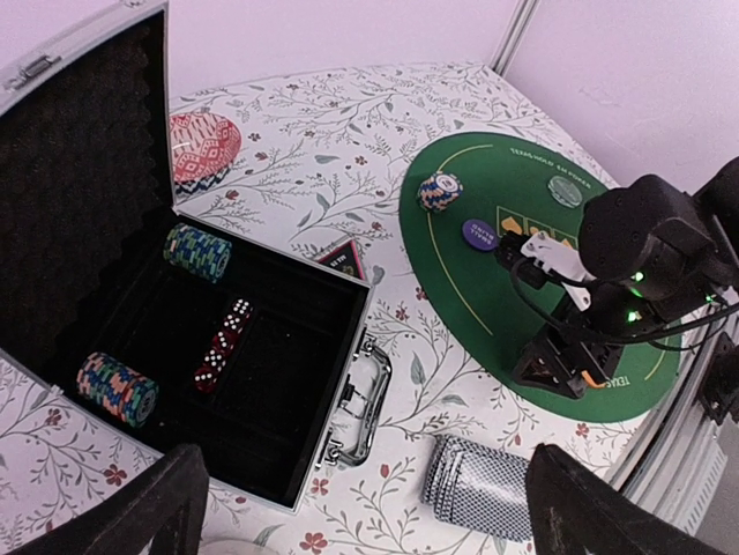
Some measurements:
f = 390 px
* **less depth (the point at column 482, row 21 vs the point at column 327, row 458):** the point at column 327, row 458
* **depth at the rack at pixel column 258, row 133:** rack not visible
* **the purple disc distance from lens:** 45.8 cm
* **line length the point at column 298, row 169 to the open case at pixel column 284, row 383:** 26.4 cm
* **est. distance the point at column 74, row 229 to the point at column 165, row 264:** 10.9 cm
